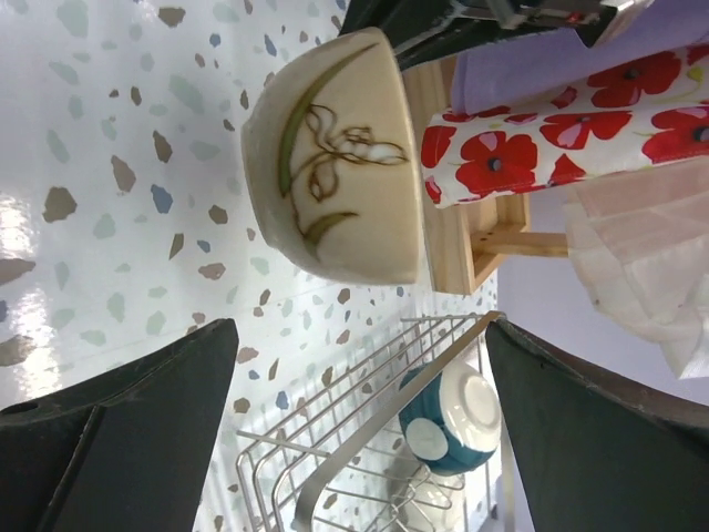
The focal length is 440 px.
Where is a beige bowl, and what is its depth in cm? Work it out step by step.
Location: (330, 160)
Edges: (309, 51), (353, 282)
Size in the image = √((353 - 309)² + (282 - 51)²) = 235 px
Real size ≈ 9.5 cm
Depth = focal length · real size / size in the image = 440 · 9.5 / 235 = 17.8 cm
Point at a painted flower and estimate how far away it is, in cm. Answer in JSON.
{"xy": [650, 74], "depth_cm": 31.9}
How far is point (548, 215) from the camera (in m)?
0.681
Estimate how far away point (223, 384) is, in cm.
13.5
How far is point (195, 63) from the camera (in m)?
0.283
